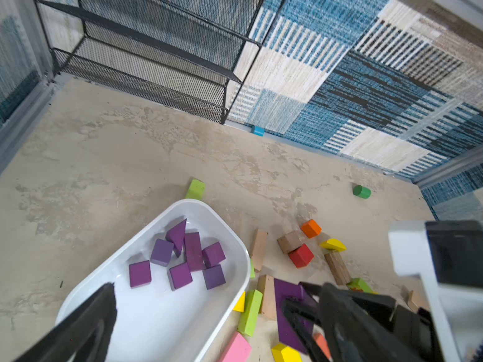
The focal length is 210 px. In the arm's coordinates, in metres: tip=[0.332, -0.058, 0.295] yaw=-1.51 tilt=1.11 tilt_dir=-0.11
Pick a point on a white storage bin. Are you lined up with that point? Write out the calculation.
White storage bin: at (157, 315)
Where the gripper would land if lowered vertically: (158, 317)
Error right in the picture ~ -0.003 m
Error up in the picture ~ 0.002 m
Picture right, in the arm's axes = (cos(yaw), sin(yaw)) = (cos(-1.51), sin(-1.51)) = (0.061, -0.998)
Picture up, in the arm's axes = (-sin(yaw), cos(yaw)) = (0.998, 0.061)
Move = error right * picture right + error up * picture up = -0.003 * (0.061, -0.998) + 0.002 * (0.998, 0.061) = (0.002, 0.003) m
Goal = tip + move = (0.332, -0.058) + (0.002, 0.003) = (0.334, -0.055) m
Length of the move = sqrt(0.002**2 + 0.003**2) = 0.004 m
Lined up (within 0.02 m)? 0.004 < 0.02, so yes
